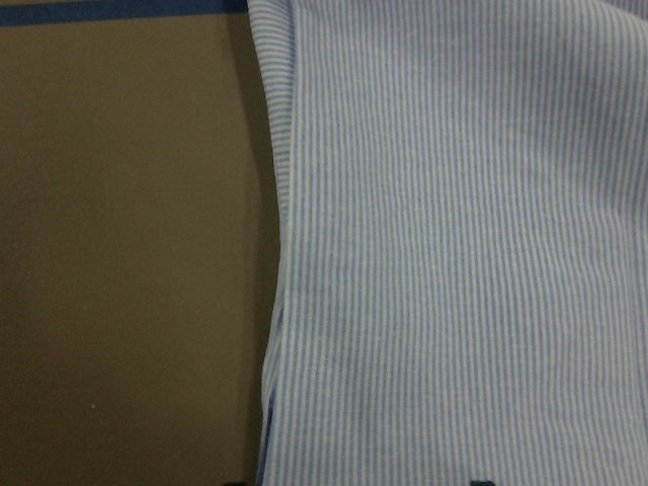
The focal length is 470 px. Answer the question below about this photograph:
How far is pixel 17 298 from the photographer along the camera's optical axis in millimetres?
158

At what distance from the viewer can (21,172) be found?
168mm

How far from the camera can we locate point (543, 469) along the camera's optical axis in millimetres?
159

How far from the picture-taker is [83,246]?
164 millimetres

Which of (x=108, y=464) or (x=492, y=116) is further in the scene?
(x=492, y=116)

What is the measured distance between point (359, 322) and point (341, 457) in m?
0.044

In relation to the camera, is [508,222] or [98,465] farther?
[508,222]

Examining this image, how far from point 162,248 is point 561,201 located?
15.0 centimetres

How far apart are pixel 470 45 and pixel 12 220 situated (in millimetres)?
180

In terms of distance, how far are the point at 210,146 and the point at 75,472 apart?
11.9 cm

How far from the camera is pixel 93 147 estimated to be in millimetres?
173

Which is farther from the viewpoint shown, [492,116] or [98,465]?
[492,116]

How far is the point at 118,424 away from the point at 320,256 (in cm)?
8.6

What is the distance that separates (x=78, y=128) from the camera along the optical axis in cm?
17.5

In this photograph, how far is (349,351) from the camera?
0.161m

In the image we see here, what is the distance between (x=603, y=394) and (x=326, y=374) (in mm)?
98

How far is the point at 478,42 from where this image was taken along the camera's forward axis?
0.593 feet

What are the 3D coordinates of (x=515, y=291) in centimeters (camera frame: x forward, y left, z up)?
(17.1, -6.9, -1.6)

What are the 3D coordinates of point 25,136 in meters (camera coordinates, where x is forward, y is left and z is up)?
(0.172, 0.109, 0.040)

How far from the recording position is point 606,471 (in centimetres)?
16.0

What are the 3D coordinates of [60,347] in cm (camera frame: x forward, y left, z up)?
(15.6, 8.8, -3.4)
